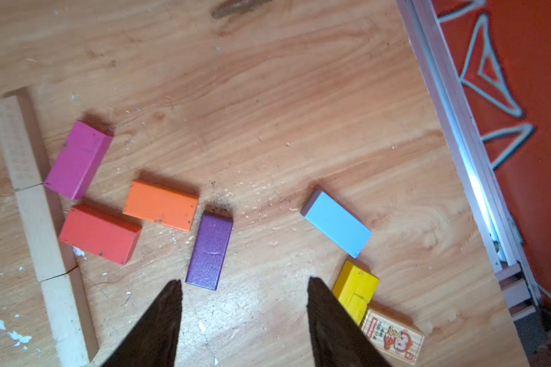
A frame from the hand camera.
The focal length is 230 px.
Query: Which appears later when sweeping across the photo from left to right, the purple block at pixel (68, 180) or the orange block at pixel (154, 203)?
Result: The orange block.
Query: In this photo, which way should my eyes move to go from the orange block at pixel (154, 203) to the purple block at pixel (68, 180), left or right?
Result: Left.
